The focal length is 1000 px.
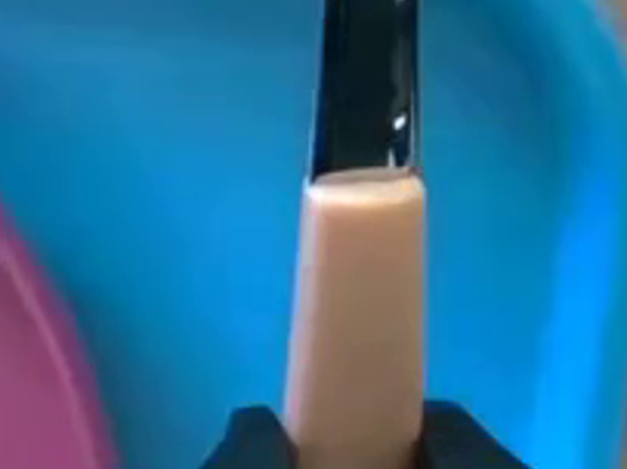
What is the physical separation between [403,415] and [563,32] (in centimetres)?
11.7

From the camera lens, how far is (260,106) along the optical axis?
0.243 meters

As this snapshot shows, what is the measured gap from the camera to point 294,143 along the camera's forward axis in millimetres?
241

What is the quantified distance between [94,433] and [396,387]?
16.0 cm

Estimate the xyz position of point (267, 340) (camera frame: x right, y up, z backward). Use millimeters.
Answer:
(-12, -27, -253)

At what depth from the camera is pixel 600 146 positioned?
196 millimetres

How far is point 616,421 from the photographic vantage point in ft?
0.661

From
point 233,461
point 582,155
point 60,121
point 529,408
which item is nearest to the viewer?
point 233,461

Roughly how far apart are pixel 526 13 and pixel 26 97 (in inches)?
5.51

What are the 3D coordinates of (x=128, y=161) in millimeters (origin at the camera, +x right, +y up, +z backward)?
(-49, 19, -261)

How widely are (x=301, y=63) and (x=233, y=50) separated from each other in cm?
1.8

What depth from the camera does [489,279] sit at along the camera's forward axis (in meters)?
0.227

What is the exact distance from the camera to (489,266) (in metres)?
0.226

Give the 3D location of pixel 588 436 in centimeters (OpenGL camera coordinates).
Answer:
(5.4, -4.1, -20.3)

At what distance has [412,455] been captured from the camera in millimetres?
97

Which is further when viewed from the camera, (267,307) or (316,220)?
(267,307)

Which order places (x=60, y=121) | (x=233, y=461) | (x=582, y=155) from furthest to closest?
(x=60, y=121) → (x=582, y=155) → (x=233, y=461)

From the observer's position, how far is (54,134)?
0.269 meters

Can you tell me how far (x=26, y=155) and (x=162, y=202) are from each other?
4.5 centimetres

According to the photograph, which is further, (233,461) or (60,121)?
(60,121)

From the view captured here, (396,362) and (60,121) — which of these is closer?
(396,362)

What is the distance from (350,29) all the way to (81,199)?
0.191 metres

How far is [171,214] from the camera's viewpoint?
258mm
